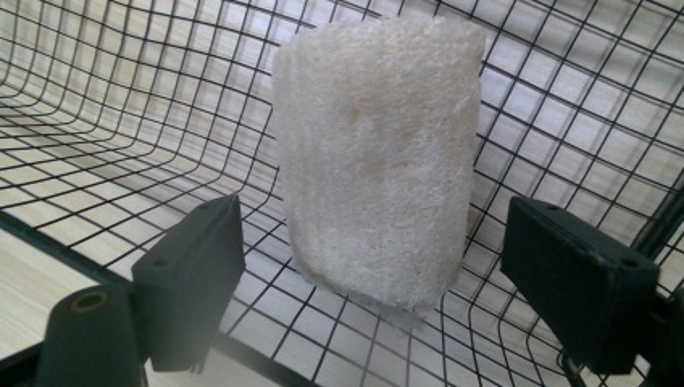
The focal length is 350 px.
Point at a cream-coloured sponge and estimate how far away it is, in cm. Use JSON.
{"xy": [376, 83], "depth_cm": 8.5}
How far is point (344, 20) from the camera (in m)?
0.145
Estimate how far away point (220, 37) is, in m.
0.162
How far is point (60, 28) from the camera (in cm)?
18.3
